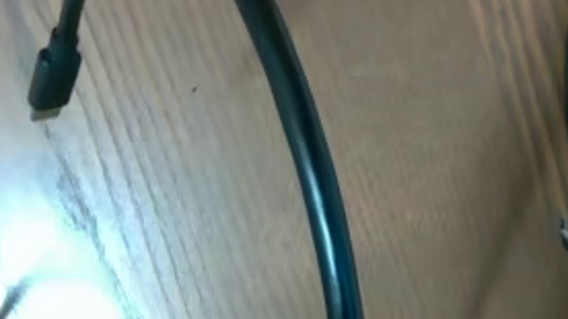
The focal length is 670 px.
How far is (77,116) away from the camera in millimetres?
295

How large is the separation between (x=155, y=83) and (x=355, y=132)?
89 millimetres

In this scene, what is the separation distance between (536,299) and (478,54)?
0.383 ft

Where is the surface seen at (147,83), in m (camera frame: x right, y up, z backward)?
(-0.058, 0.032, -0.296)

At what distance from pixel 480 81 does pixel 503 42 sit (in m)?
0.021

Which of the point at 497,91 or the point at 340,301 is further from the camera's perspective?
the point at 497,91

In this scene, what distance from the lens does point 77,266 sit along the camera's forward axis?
0.295 meters

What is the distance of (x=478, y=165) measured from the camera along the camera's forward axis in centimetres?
29.9

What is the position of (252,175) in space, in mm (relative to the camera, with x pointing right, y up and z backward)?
(-13, -7, -297)

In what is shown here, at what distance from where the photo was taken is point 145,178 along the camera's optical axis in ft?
0.971

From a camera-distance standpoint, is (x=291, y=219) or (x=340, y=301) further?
(x=291, y=219)

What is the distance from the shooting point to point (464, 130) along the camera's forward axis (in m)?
0.299

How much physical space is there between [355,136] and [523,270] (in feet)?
0.329

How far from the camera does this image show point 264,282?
0.297 m

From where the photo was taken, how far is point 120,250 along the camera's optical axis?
29.6cm

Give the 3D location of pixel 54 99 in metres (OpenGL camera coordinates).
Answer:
(-0.094, 0.024, -0.290)

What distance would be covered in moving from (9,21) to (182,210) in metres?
0.107

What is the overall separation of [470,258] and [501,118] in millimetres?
66

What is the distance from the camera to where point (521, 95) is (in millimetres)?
300

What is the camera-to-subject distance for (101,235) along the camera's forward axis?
0.295 m
